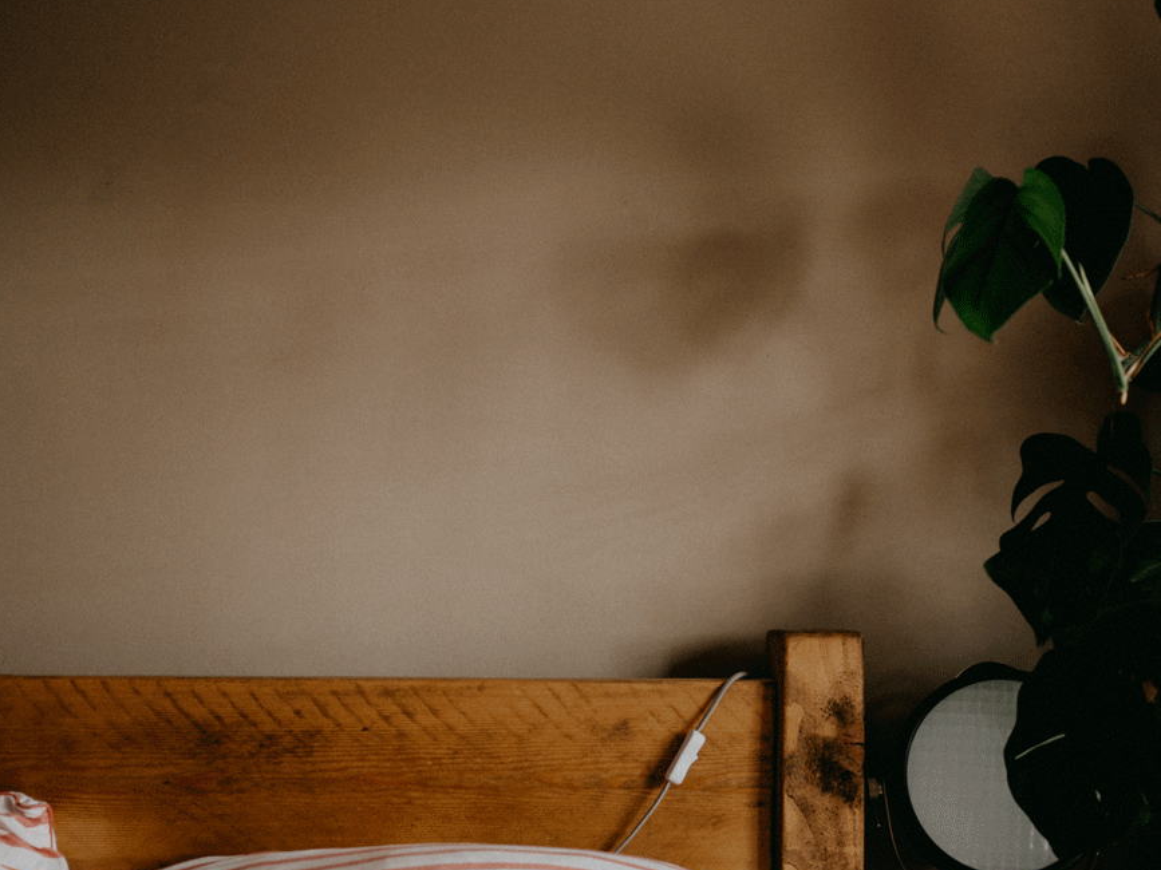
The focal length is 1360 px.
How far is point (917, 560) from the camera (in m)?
1.454
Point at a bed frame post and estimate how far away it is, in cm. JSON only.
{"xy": [820, 847], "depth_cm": 131.6}
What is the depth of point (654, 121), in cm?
143.6
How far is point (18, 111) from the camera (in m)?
1.406
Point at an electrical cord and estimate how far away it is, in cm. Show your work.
Location: (682, 758)
Opposite edges: (619, 853), (737, 673)
Span in pixels = sqrt((737 - 619)^2 + (853 - 673)^2) = 215 px
Physical span: about 20.8 cm
Depth = focal length * physical span / span in pixels = 1360 * 20.8 / 215 = 131.6 cm
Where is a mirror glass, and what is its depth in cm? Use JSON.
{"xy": [972, 782], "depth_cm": 134.0}
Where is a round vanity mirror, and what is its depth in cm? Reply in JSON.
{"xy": [976, 822], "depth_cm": 133.4}
